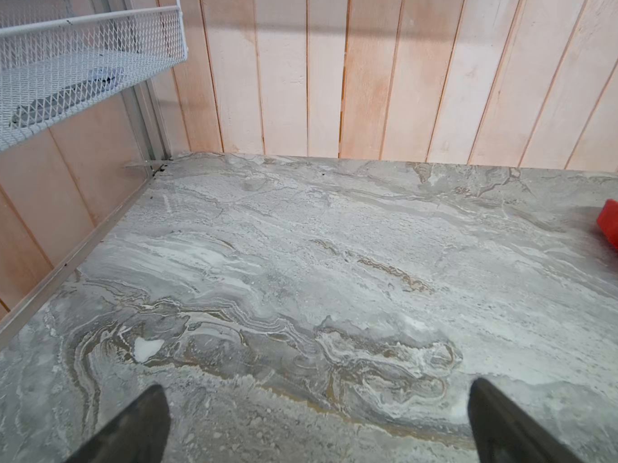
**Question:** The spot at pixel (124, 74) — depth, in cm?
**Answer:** 26.5 centimeters

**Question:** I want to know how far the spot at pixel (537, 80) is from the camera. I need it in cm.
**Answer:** 39.0 centimeters

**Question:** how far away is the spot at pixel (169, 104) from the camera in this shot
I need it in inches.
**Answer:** 17.9 inches

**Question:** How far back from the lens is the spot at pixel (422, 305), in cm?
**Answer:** 24.9 centimeters

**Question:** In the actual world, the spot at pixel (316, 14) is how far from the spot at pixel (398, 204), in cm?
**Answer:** 24.6 centimeters

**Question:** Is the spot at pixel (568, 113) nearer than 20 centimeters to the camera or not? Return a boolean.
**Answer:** False

